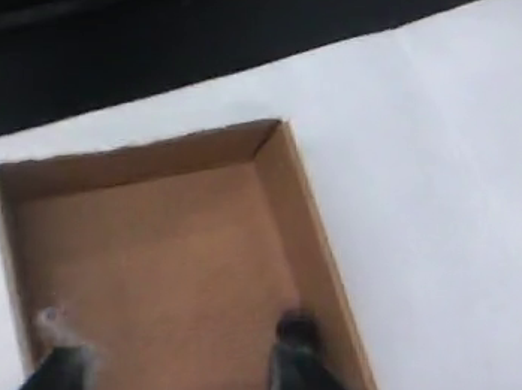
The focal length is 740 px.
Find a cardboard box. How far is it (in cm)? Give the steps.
Position in the image: (172, 248)
Edge pixels: (24, 328), (329, 250)
Size in pixels = √((329 − 24)² + (328 − 250)²) = 315 px
Real size ≈ 15.4 cm
Depth = focal length × real size ÷ size in pixels = 740 × 15.4 ÷ 315 = 36.2 cm
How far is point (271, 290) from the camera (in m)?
0.393
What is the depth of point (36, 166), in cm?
37.4
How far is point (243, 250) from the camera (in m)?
0.399
